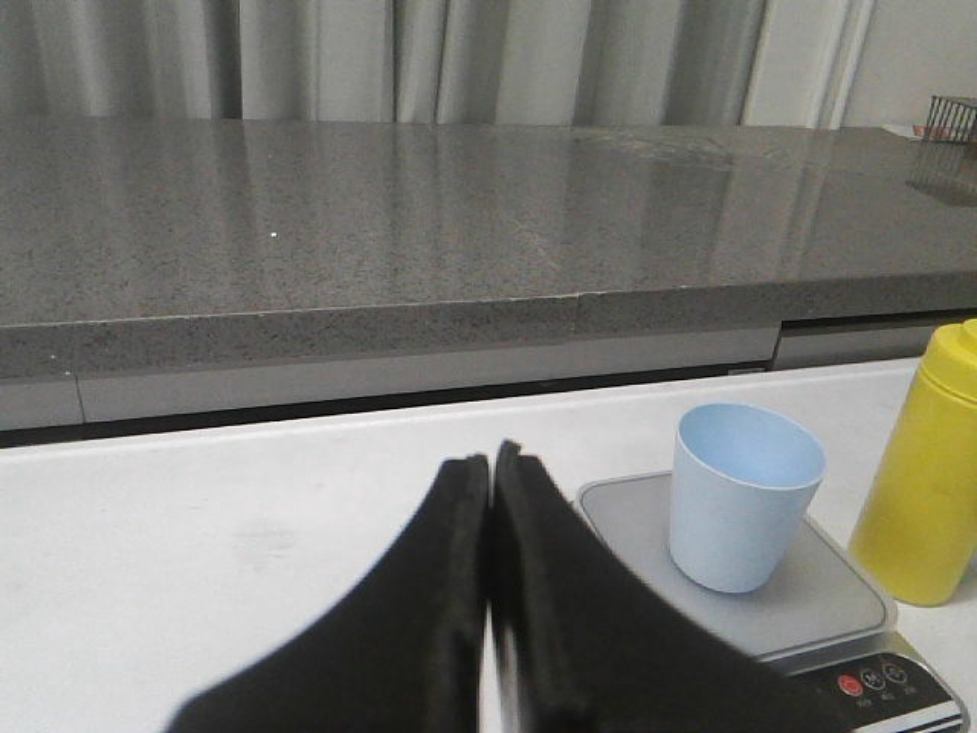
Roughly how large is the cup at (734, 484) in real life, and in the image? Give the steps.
Real span: about 9.9 cm
Endpoints: (690, 577), (769, 411)
Span in the image = sqrt((769 - 690)^2 + (577 - 411)^2) = 184 px
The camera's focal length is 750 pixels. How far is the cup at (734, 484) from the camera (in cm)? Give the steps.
Depth = focal length * real span / span in the image = 750 * 9.9 / 184 = 40.4 cm
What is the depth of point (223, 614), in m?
0.414
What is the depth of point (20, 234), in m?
0.623
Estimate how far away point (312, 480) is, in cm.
51.7
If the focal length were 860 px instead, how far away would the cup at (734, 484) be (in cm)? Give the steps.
Depth = focal length * real span / span in the image = 860 * 9.9 / 184 = 46.3 cm
